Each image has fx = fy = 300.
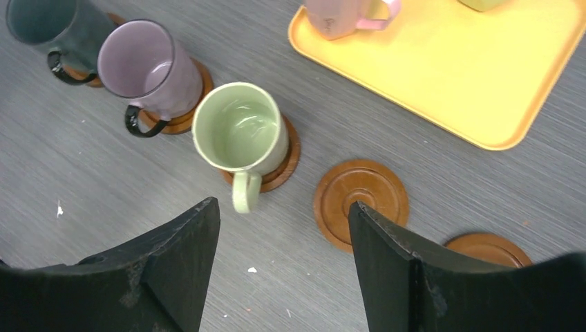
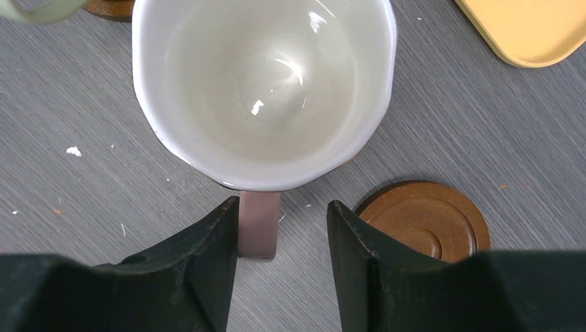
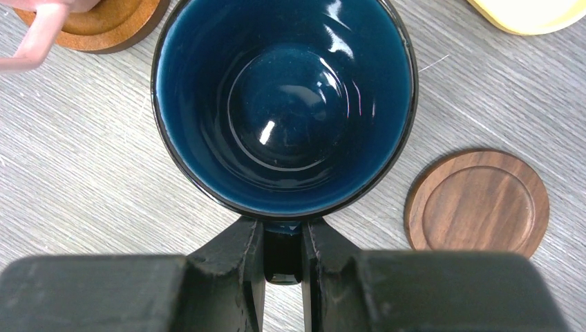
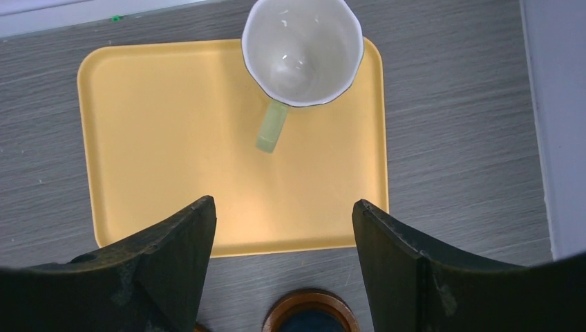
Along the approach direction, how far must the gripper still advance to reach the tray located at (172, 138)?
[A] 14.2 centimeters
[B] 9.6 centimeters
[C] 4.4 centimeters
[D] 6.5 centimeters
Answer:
A
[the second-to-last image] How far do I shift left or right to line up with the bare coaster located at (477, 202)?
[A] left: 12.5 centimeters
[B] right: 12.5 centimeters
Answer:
B
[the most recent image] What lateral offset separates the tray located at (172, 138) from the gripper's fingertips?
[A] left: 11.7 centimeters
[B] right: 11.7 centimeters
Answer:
A
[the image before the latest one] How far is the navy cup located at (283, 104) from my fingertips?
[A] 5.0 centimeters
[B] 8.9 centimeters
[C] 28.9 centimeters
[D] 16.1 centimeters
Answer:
A
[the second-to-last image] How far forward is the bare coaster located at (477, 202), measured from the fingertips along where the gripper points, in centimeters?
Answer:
2.5 centimeters
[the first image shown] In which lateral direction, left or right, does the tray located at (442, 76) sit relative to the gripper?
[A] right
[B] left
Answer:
A
